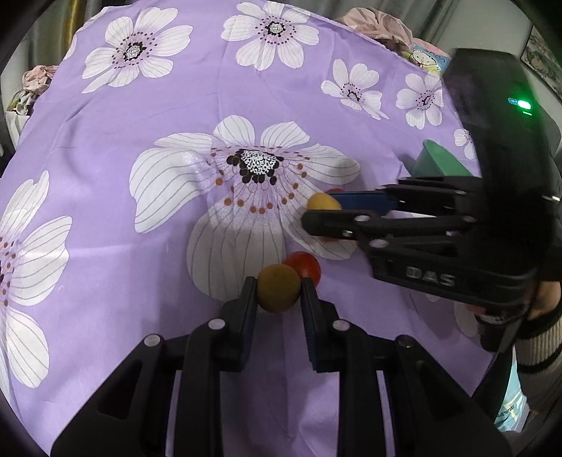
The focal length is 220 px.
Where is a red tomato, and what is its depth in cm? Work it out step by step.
Pixel: (305, 264)
Edges: (291, 253), (320, 278)
Apparent size = √((320 − 291)² + (278 − 253)²) = 38 px
Physical size ≈ 2.7 cm
Distance from the camera = focal length × physical size / apparent size = 220 × 2.7 / 38 = 15.6 cm
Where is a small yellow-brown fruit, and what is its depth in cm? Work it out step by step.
Pixel: (278, 281)
Edges: (278, 264), (278, 313)
Apparent size = 313 − 264 = 49 px
Physical size ≈ 2.6 cm
Distance from the camera = focal length × physical size / apparent size = 220 × 2.6 / 49 = 11.7 cm
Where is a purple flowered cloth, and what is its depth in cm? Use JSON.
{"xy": [116, 221], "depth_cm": 13.6}
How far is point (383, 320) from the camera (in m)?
0.159
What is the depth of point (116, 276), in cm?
11.6
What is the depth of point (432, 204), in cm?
12.5
